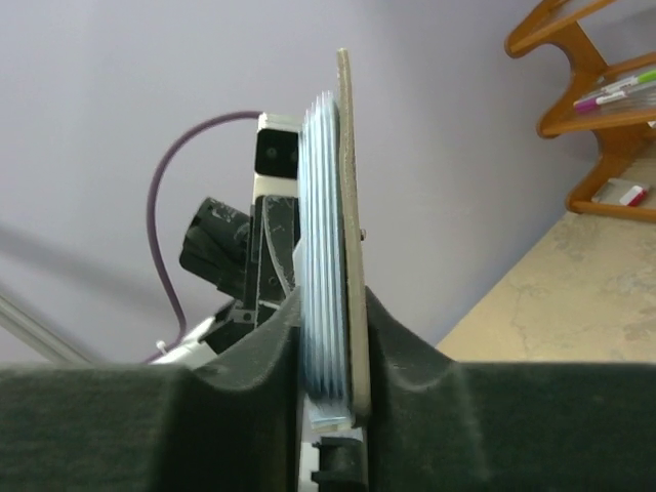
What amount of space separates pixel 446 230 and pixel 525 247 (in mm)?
159

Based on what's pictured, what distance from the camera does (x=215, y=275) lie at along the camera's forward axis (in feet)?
1.223

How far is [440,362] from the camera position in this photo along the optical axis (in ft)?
0.262

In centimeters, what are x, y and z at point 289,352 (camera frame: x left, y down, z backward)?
(1.1, 2.4, -9.5)

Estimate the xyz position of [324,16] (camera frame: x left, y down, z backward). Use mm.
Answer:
(16, -362, -617)

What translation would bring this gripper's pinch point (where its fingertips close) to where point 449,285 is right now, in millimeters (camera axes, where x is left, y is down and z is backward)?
(-215, 48, -601)

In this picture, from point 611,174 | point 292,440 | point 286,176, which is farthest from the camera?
point 611,174

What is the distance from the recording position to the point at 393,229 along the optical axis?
713 mm

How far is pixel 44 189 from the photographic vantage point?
0.634 m

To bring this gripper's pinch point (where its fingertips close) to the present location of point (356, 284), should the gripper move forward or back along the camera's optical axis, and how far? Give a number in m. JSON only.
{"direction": "back", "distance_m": 0.050}

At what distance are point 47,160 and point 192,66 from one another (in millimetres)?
272

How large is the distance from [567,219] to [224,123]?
60.9cm

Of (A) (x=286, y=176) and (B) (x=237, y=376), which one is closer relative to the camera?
(B) (x=237, y=376)

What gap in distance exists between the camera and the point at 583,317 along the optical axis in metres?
0.535

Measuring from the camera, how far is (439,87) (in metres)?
0.661

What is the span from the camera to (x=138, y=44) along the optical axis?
59.5 centimetres

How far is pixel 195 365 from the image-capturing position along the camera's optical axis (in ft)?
1.272

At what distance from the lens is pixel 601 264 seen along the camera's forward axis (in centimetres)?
57.4

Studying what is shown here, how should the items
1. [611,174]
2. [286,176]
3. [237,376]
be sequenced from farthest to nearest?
[611,174] → [286,176] → [237,376]

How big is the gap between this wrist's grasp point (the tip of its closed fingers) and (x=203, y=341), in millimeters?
273

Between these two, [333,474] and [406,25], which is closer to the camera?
[333,474]

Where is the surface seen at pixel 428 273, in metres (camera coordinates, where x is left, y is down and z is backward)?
(-0.173, 0.040, -0.740)

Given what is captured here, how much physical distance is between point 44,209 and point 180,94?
29.0cm

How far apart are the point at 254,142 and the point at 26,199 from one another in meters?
0.376

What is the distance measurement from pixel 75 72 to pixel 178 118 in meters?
0.159

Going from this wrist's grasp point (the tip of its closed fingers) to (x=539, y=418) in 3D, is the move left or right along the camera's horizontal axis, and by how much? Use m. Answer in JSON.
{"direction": "right", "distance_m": 0.018}

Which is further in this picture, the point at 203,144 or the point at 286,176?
the point at 203,144
